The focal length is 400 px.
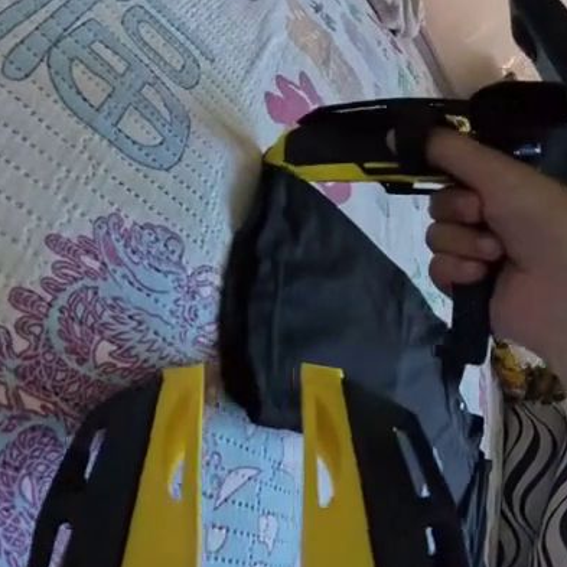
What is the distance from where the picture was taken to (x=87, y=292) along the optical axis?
12.8 centimetres

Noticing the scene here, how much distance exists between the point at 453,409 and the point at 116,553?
1.429 feet

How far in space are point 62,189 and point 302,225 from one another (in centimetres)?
14.1

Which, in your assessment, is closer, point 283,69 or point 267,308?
point 267,308

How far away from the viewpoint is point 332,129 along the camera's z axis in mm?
208

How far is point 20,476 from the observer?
9.1cm

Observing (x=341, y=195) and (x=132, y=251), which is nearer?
(x=132, y=251)

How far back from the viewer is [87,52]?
0.513ft

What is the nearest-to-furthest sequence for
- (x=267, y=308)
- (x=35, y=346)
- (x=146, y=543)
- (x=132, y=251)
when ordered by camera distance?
(x=146, y=543), (x=35, y=346), (x=132, y=251), (x=267, y=308)

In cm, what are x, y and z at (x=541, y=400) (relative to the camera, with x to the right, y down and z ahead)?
(71.5, 28.8, 95.8)

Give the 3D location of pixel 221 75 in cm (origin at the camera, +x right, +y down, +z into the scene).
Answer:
(-3.6, -13.0, 23.6)

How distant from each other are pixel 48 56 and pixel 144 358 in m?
0.131

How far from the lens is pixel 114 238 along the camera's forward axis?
5.65 inches

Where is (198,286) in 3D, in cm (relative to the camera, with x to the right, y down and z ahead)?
(-3.6, 0.1, 17.2)

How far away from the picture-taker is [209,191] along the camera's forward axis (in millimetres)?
196

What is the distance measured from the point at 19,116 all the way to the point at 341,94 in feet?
1.163

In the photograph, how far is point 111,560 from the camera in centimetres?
5.6

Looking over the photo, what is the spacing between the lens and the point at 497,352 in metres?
0.879

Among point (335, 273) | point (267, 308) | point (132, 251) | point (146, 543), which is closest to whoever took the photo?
point (146, 543)

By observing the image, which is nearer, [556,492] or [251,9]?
[251,9]

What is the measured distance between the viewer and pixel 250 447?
0.169 metres

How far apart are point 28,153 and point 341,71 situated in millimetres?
406

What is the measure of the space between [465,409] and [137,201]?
48.1cm
